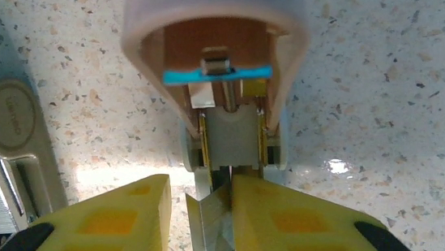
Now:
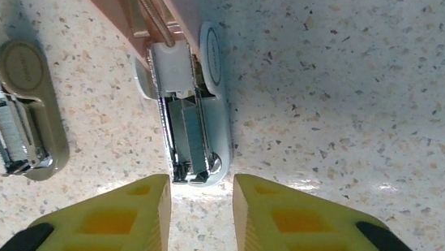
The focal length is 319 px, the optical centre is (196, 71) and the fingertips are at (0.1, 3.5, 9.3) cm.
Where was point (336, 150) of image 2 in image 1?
[406, 219]
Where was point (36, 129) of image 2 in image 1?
[26, 191]
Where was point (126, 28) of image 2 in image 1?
[182, 95]
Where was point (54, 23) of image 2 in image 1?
[50, 53]
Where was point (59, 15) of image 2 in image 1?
[57, 43]
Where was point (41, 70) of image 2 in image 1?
[33, 114]
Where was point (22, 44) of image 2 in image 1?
[9, 84]
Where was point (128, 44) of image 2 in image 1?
[181, 113]
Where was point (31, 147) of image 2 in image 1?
[21, 217]
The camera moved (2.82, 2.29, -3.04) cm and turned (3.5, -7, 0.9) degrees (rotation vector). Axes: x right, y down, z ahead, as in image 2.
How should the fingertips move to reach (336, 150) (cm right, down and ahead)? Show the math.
In image 1: (406, 219)
Lens distortion: small
Without the rotation = (406, 219) rotated by (-3.5, 7, -0.9) degrees = (478, 256)
Disparity in x = 478 - 336 = 142 px
Pixels from centre = 478 - 196 = 282 px
Depth = (focal length * move right - pixels from centre * move ahead) / disparity = (319 * 2.82 - 282 * (-3.04)) / 142 = (899.58 - (-857.28)) / 142 = 1756.86 / 142 = 12.4 cm
Right of the camera = (x - centre x) * depth / focal length = (336 - 196) * 12.4 / 319 = 5.4 cm
Down from the camera = (y - centre y) * depth / focal length = (150 - 71) * 12.4 / 319 = 3.1 cm
Offset = (right, down, depth) - fingertips = (5.4, 3.1, 12.4) - (0.1, 3.5, 9.3) = (5.3, -0.4, 3.1) cm
Between the fingers? no
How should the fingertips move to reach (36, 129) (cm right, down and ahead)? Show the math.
In image 1: (26, 191)
Lens distortion: small
Without the rotation = (26, 191) rotated by (-3.5, 7, -0.9) degrees = (72, 209)
Disparity in y = 209 - 129 = 80 px
Pixels from centre = 209 - 71 = 138 px
Depth = (focal length * move down - pixels from centre * move ahead) / disparity = (319 * 2.29 - 138 * (-3.04)) / 80 = (730.51 - (-419.52)) / 80 = 1150.03 / 80 = 14.4 cm
Right of the camera = (x - centre x) * depth / focal length = (36 - 196) * 14.4 / 319 = -7.2 cm
Down from the camera = (y - centre y) * depth / focal length = (129 - 71) * 14.4 / 319 = 2.6 cm
Offset = (right, down, depth) - fingertips = (-7.2, 2.6, 14.4) - (0.1, 3.5, 9.3) = (-7.3, -0.9, 5.1) cm
Between the fingers? no
